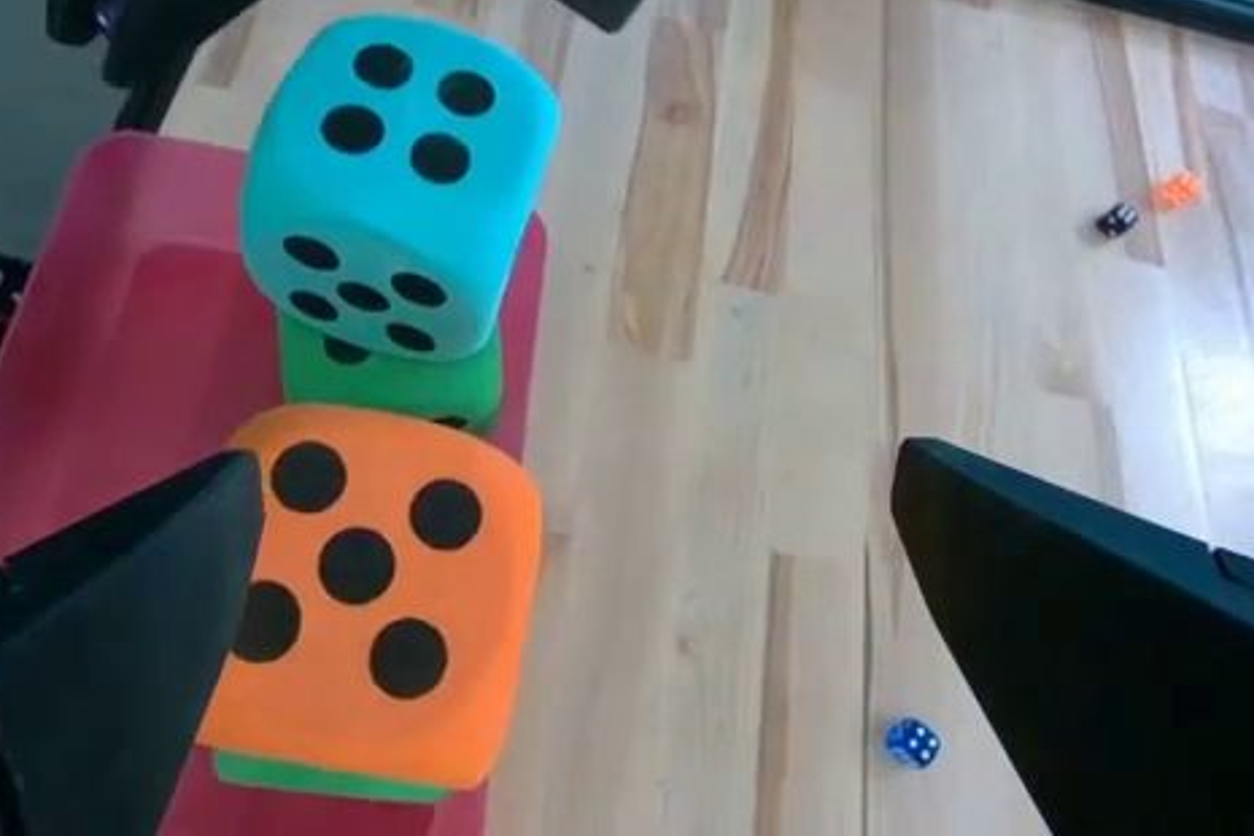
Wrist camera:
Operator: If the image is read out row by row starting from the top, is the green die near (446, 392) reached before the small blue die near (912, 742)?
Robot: yes
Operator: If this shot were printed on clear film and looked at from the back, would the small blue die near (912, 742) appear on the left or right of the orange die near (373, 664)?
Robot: left
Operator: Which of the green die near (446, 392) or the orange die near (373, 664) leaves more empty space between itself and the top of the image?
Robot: the orange die
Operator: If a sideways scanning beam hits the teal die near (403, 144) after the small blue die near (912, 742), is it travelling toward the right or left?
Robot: left
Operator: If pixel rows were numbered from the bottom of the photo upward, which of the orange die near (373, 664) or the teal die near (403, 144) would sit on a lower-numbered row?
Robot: the orange die
